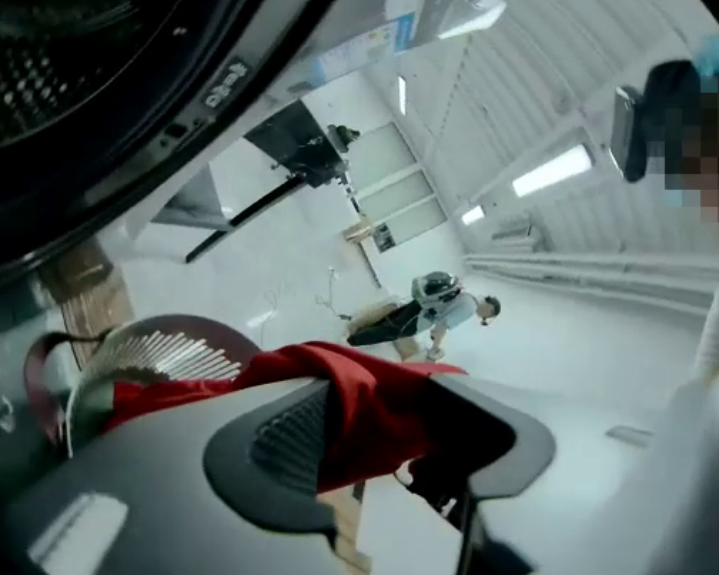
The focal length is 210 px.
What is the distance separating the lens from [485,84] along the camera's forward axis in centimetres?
172.5

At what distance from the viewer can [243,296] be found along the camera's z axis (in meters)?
1.22

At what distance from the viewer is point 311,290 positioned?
2.10 metres

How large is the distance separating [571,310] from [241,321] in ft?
9.51

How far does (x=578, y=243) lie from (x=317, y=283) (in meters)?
3.08

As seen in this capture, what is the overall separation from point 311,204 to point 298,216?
0.41 metres

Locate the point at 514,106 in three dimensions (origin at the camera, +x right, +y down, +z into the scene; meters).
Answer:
(1.700, -2.058, 1.570)

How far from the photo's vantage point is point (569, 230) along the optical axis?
178.5cm

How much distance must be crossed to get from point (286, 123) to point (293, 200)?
8.274 feet

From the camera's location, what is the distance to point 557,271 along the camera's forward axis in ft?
6.43

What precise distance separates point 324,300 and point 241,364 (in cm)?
190.5

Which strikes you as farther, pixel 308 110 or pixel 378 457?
pixel 308 110

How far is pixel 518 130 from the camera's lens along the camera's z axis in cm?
175.0

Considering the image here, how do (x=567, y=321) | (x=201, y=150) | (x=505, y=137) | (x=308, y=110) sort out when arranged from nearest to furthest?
(x=201, y=150)
(x=308, y=110)
(x=567, y=321)
(x=505, y=137)

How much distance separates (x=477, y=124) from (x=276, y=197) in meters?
3.35

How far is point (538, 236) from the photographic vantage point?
2308 mm

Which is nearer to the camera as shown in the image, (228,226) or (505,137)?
(228,226)

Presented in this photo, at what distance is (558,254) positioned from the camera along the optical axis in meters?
1.87

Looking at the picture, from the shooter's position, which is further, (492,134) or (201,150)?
(492,134)

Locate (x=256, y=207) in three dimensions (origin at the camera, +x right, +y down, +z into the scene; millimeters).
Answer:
(-404, -300, 769)

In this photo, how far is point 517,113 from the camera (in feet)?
5.26

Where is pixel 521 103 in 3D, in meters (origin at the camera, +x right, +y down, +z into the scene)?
(1.697, -1.994, 1.449)

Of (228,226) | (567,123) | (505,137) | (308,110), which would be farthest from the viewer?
(505,137)
